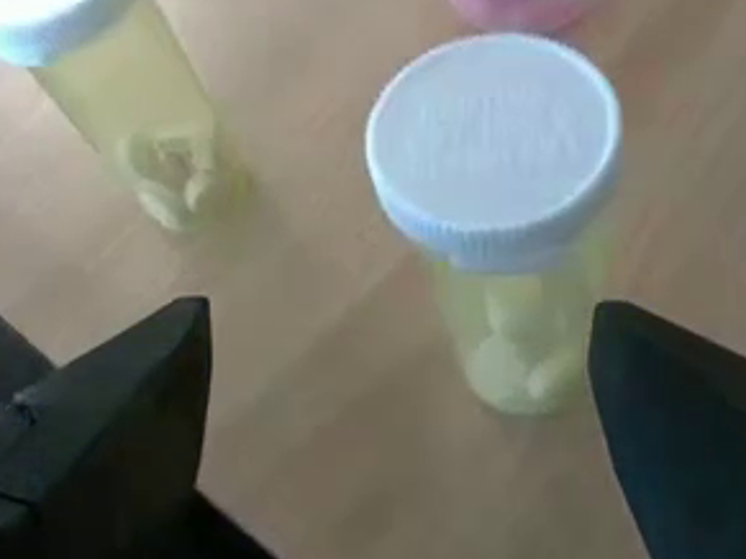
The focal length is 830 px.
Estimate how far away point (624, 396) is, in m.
0.096
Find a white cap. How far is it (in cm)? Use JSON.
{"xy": [493, 137], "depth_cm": 8.7}
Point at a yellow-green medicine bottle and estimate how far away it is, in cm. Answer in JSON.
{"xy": [65, 11], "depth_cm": 11.8}
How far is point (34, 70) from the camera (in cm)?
13.0
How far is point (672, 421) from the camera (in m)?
0.086
